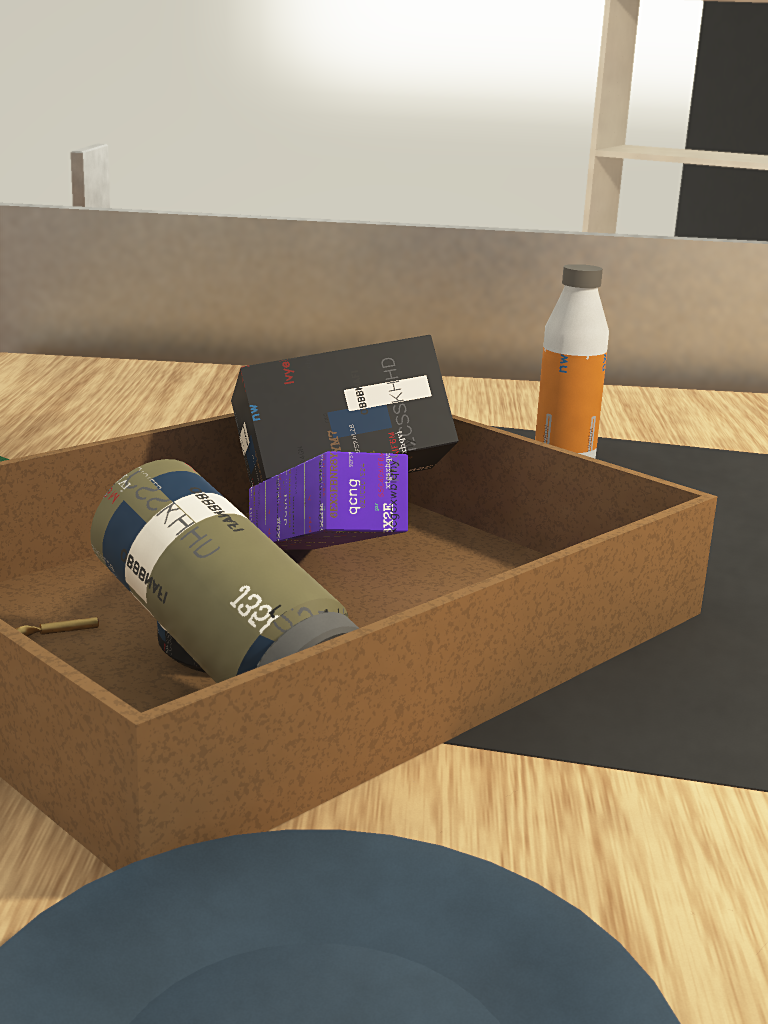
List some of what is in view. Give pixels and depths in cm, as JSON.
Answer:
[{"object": "box", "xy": [333, 500], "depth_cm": 62.0}, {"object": "jar", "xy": [210, 572], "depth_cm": 57.1}]

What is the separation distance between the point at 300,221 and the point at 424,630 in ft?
2.591

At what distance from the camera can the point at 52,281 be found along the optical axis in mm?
1302

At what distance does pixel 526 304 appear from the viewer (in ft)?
4.225

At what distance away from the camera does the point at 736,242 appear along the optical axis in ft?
4.122

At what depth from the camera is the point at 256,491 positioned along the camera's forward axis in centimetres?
78.3

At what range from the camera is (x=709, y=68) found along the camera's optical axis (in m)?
5.555

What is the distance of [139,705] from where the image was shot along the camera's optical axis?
0.617 meters

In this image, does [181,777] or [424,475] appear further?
[424,475]

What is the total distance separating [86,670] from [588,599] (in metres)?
0.264

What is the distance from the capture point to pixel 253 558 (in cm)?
57.5

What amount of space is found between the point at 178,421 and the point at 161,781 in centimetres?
63.7

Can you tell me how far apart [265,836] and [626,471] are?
14.34 inches

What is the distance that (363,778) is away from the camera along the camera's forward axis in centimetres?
56.6

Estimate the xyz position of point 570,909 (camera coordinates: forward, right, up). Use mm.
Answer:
(463, 69, -147)

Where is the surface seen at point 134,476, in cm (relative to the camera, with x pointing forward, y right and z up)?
(61.5, -12.2, 1.7)

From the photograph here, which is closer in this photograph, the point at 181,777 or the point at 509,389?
the point at 181,777

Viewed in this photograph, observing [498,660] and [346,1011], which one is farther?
[498,660]
